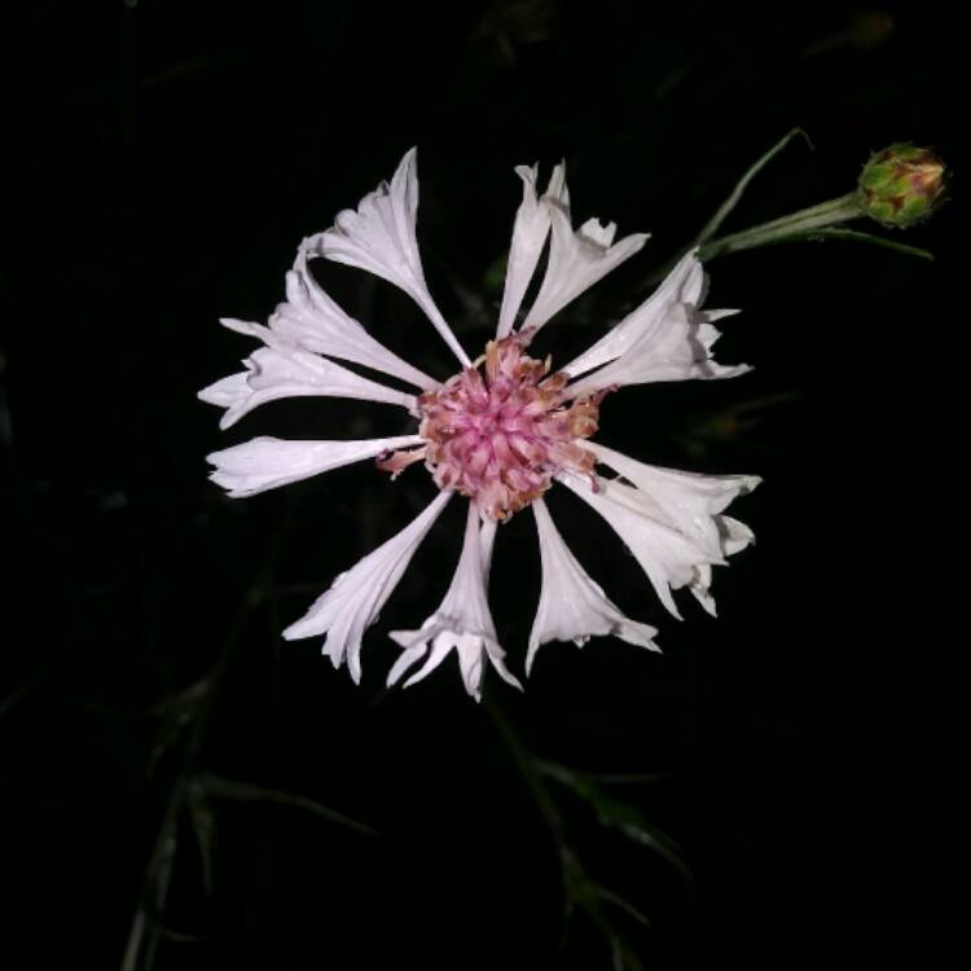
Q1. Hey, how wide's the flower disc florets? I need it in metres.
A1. 0.013 metres

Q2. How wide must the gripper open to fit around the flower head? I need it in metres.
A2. 0.041 metres

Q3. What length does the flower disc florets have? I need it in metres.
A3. 0.019 metres

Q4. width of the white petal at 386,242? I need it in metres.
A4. 0.009 metres

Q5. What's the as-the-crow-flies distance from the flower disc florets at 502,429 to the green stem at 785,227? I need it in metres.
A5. 0.028 metres

